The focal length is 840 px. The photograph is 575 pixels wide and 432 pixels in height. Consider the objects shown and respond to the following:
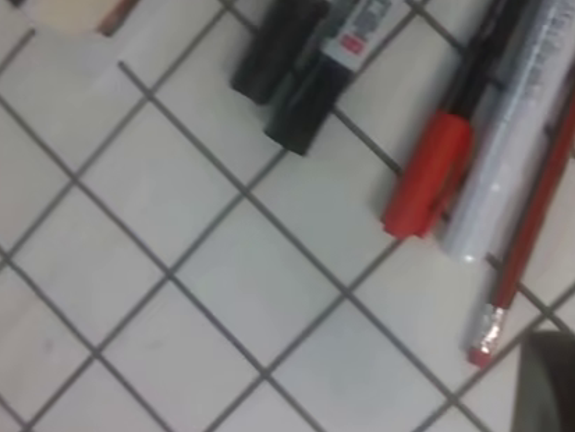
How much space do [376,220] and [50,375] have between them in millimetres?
175

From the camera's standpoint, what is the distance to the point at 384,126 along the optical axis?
36.8 cm

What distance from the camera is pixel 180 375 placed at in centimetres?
39.2

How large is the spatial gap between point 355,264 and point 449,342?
0.052 meters

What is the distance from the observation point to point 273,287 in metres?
0.380

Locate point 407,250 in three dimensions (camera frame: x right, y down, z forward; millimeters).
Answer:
(52, 15, 367)

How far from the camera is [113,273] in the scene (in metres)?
0.399

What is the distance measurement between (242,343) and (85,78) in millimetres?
144

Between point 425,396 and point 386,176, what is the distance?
9.7cm

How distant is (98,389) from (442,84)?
0.213 meters

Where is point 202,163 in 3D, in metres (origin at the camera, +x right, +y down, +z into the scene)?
(-0.039, -0.024, 0.388)

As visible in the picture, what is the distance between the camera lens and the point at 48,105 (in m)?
0.406

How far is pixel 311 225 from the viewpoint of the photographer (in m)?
0.376

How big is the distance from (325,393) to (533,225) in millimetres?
116

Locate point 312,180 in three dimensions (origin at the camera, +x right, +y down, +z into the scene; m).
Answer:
(0.011, -0.016, 0.376)

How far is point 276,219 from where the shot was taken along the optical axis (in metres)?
0.379

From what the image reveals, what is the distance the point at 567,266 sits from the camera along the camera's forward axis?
0.350 m

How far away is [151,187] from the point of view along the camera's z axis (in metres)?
0.394
